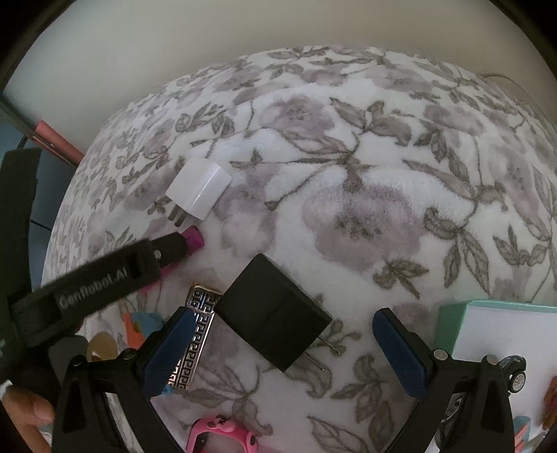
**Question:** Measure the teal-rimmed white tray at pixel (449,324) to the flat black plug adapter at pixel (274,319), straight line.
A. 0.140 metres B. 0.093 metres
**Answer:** B.

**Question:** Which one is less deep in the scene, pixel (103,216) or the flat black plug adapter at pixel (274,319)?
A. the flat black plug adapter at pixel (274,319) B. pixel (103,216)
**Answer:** A.

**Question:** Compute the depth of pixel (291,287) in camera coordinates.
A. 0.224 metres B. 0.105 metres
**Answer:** B.

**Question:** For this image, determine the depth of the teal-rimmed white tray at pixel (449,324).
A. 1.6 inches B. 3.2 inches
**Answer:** B.

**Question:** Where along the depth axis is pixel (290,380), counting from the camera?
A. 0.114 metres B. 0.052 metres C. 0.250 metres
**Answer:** A.

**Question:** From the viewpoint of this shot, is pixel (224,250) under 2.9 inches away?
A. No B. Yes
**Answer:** A.

